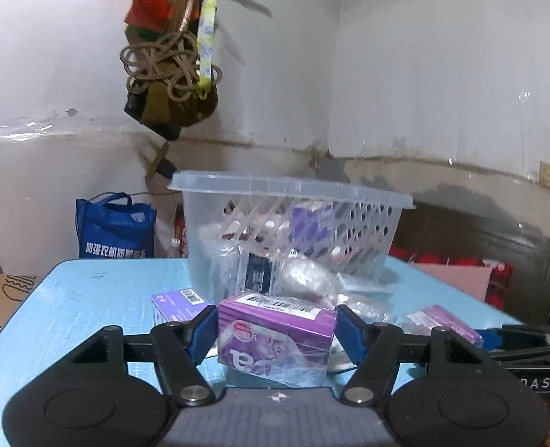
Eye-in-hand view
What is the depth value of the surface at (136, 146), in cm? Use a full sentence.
The distance between the lens and the surface at (136, 146) is 85.0 cm.

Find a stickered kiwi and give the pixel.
The camera can't see the stickered kiwi from here.

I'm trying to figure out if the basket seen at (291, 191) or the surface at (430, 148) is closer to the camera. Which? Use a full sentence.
The nearer to the camera, of the basket seen at (291, 191) and the surface at (430, 148), is the basket seen at (291, 191).

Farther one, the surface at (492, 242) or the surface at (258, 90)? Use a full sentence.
Of the surface at (492, 242) and the surface at (258, 90), the camera is farther from the surface at (258, 90).

